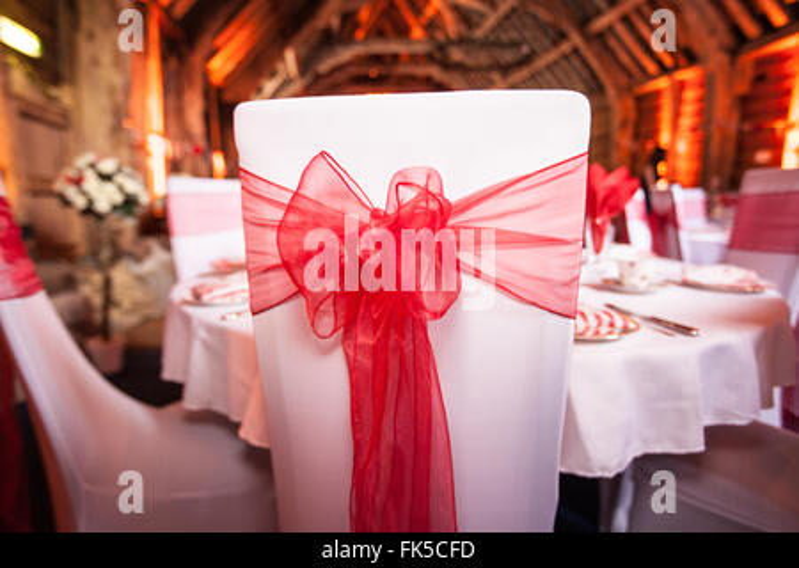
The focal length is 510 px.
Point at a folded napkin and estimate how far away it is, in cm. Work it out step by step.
Pixel: (606, 199)
Endpoints: (593, 249), (617, 169)
Size in pixels = sqrt((617 - 593)^2 + (249 - 169)^2) = 84 px
Real size ≈ 19.3 cm
Distance from the camera = focal length * real size / size in pixels = 510 * 19.3 / 84 = 117.2 cm
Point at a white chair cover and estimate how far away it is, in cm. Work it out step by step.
Pixel: (466, 339)
Endpoints: (412, 94), (462, 528)
Size in pixels = sqrt((462 - 412)^2 + (528 - 94)^2) = 437 px
Real size ≈ 54.2 cm
Distance from the camera = focal length * real size / size in pixels = 510 * 54.2 / 437 = 63.3 cm
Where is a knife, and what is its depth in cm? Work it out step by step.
Pixel: (659, 322)
Endpoints: (606, 306), (698, 334)
Size in pixels = sqrt((698 - 606)^2 + (334 - 306)^2) = 96 px
Real size ≈ 16.0 cm
Distance from the camera = focal length * real size / size in pixels = 510 * 16.0 / 96 = 85.0 cm
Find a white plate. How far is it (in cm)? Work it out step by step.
Pixel: (627, 288)
Endpoints: (595, 284), (663, 286)
Size in pixels = sqrt((663 - 595)^2 + (286 - 284)^2) = 68 px
Real size ≈ 15.4 cm
Distance from the camera = focal length * real size / size in pixels = 510 * 15.4 / 68 = 115.5 cm
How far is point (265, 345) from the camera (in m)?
0.661
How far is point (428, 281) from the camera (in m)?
0.583
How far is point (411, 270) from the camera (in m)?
0.582
